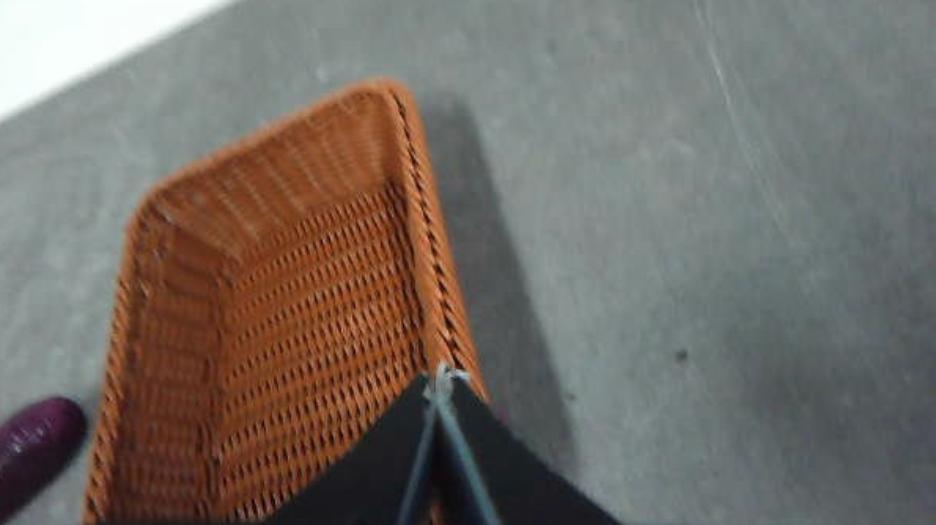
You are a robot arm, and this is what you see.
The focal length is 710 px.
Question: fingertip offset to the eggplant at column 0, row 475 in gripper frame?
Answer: 0.259 m left; 0.200 m down; 0.226 m forward

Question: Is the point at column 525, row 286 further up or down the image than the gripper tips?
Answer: up

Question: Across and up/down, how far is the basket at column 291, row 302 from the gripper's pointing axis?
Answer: 0.090 m left; 0.107 m down

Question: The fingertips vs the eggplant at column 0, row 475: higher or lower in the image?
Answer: higher

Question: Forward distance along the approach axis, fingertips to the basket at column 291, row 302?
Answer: 0.266 m

